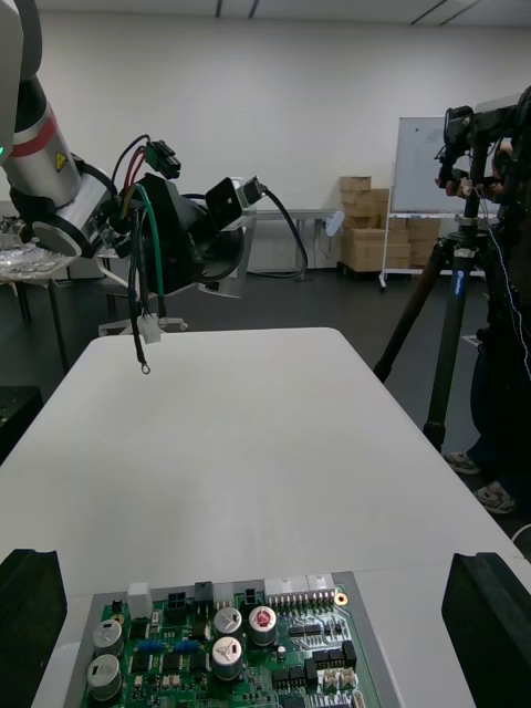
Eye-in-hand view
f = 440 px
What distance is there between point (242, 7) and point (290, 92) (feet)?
Roughly 2.8 ft in a straight line.

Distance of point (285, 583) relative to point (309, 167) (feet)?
roughly 16.4 ft

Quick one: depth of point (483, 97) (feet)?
Its depth is about 15.6 ft.

